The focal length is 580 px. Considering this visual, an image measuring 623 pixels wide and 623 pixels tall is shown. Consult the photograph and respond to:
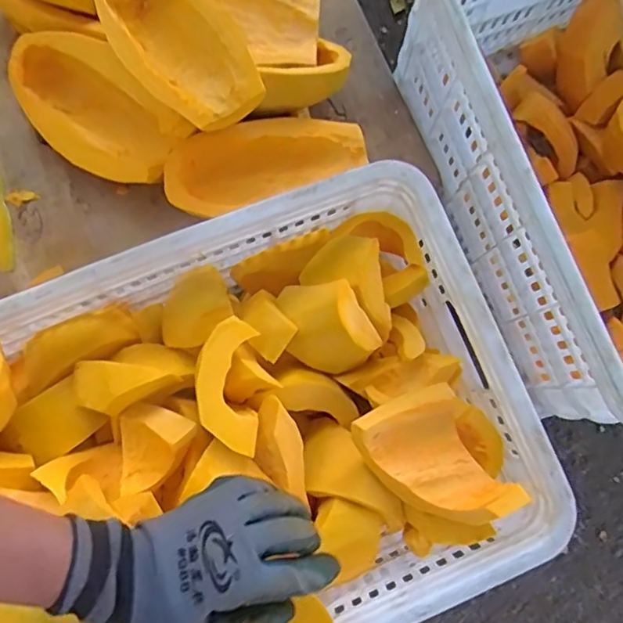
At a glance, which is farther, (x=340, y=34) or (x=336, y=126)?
(x=340, y=34)

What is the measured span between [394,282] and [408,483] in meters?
0.184

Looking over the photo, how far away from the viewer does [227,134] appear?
65.9 cm

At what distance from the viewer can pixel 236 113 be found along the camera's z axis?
23.58 inches

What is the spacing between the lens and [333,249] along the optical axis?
0.566m

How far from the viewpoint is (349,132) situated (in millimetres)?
660

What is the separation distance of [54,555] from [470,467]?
0.330m

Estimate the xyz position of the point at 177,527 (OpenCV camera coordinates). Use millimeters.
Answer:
(-87, 141, 378)

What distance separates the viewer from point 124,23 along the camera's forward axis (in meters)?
0.599

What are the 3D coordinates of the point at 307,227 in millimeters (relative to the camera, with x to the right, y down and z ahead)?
(-3, -83, 573)

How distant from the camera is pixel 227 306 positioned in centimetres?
53.2

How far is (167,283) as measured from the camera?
57.6 centimetres

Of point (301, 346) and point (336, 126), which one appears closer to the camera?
point (301, 346)

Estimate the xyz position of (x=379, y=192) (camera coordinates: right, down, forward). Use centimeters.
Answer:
(6.2, -11.0, 53.5)

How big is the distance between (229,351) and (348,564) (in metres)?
0.206

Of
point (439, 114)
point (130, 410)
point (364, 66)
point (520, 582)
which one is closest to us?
point (130, 410)

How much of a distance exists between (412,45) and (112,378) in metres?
0.482

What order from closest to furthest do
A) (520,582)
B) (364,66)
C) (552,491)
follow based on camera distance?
(552,491) → (364,66) → (520,582)

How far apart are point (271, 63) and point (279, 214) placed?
9.46 inches

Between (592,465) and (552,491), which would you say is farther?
(592,465)

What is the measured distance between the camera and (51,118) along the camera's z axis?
684mm

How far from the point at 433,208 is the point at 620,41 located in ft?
1.498

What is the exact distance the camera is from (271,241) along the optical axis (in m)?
0.571
